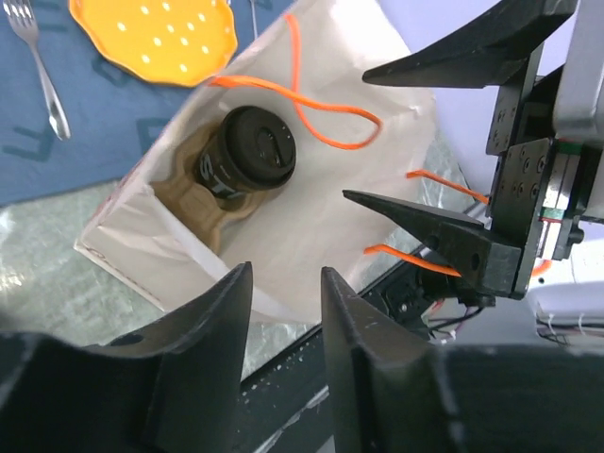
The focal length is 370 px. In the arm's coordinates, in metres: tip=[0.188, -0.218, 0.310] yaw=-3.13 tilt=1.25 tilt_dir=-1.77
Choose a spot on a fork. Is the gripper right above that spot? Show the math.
Fork: pixel (25, 18)
Where the gripper would land: (146, 314)
Gap right in the picture ≈ -0.163 m
Gap up in the picture ≈ 0.295 m
Picture right, in the arm's axes = (cos(yaw), sin(yaw)) = (cos(-3.13), sin(-3.13)) = (-1.000, -0.012)
Picture up, in the arm's axes = (-sin(yaw), cos(yaw)) = (0.012, -1.000)
Move = gap right × picture right + gap up × picture up = -0.163 × (-1.000, -0.012) + 0.295 × (0.012, -1.000) = (0.167, -0.293) m
New position = tip + move = (0.188, -0.218) + (0.167, -0.293) = (0.355, -0.511) m
Distance to move = √(0.167² + (-0.293)²) = 0.337 m
Lined up (within 0.02 m)? 0.337 ≥ 0.02, so no
